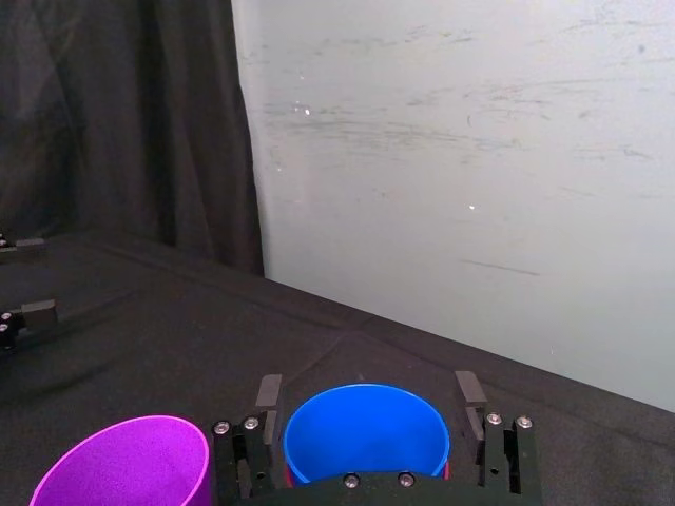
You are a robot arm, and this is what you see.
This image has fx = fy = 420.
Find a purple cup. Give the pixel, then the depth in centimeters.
(121, 464), 19 cm
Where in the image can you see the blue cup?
(364, 435)
